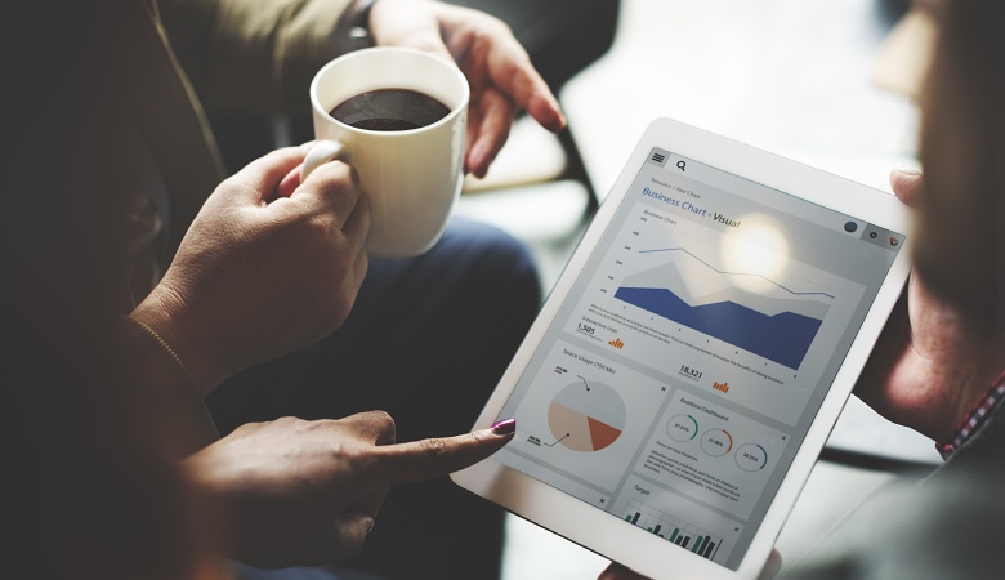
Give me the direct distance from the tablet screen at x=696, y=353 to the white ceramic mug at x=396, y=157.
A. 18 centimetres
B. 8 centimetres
A
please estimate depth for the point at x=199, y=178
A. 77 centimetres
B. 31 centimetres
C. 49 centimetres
A
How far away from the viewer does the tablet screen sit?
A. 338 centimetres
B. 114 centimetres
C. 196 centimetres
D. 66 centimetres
D
